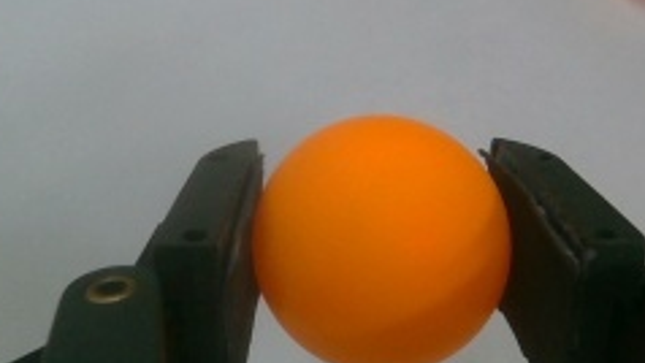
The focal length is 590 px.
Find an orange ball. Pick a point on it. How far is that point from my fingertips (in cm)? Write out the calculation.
Where the fingertips would meet: at (367, 191), depth: about 11.4 cm
Orange ball: at (383, 250), depth: about 6.7 cm
Forward = object depth - fingertip depth = 6.7 - 11.4 = -4.7 cm
Right of the fingertips: about -0.2 cm
Down from the fingertips: about 0.4 cm
Total distance = sqrt(forward^2 + right^2 + down^2) = sqrt((-4.7)^2 + (-0.2)^2 + 0.4^2) = 4.7 cm
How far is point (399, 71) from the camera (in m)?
0.279
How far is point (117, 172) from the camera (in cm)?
21.8
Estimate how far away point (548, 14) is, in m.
0.328
